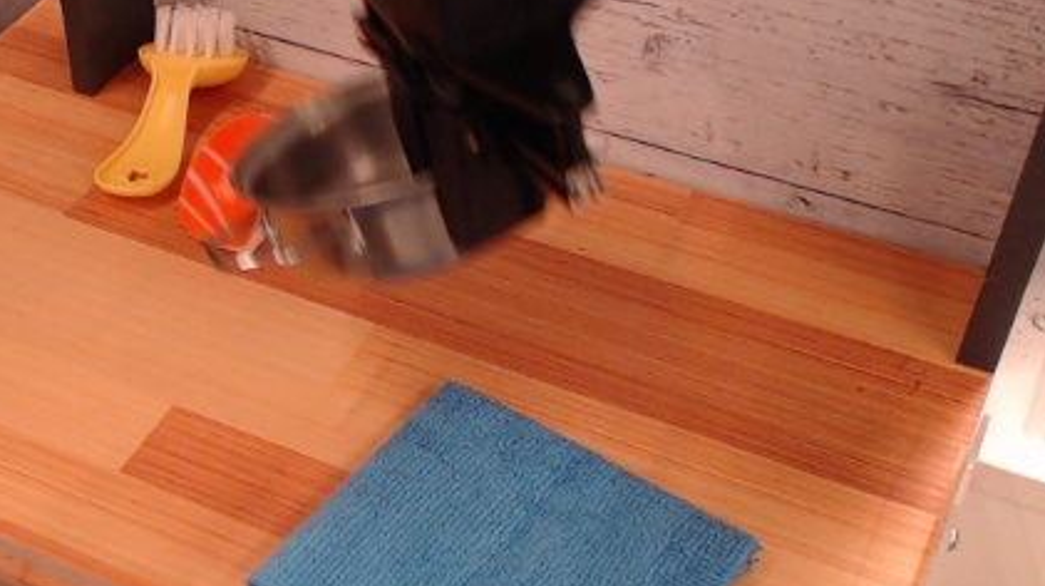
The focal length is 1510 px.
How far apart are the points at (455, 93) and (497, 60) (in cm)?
3.1
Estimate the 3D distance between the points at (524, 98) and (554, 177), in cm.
2.2
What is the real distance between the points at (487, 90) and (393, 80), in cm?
3.6
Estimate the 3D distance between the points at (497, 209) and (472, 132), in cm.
3.9
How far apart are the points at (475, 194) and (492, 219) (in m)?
0.02
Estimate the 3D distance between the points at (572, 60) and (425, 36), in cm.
3.8
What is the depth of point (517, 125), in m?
0.37
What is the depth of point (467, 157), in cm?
37.7
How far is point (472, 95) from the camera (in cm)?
37.2
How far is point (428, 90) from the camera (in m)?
0.39
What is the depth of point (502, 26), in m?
0.36
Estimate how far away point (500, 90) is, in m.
0.35
